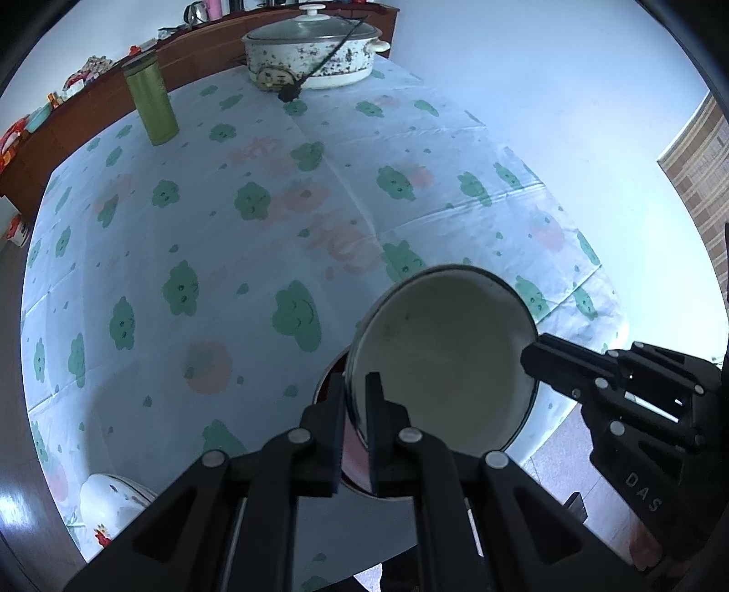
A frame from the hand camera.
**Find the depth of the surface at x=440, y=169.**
361 mm

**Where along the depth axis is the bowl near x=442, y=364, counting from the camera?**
157 mm

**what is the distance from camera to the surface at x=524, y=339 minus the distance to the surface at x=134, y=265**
-131 mm

